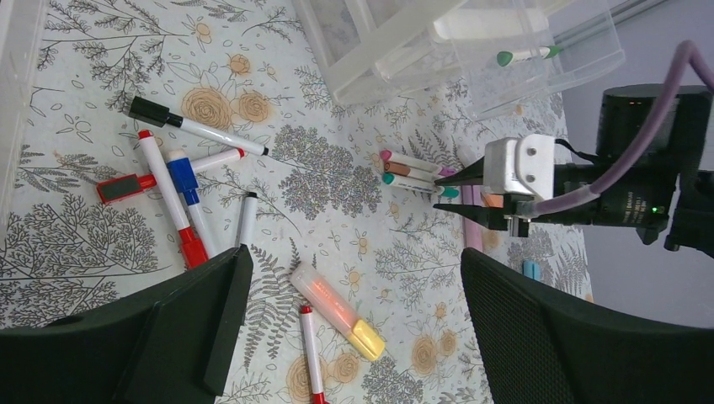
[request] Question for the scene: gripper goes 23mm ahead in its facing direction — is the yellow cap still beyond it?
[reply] Yes
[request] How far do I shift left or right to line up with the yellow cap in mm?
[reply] 6mm right
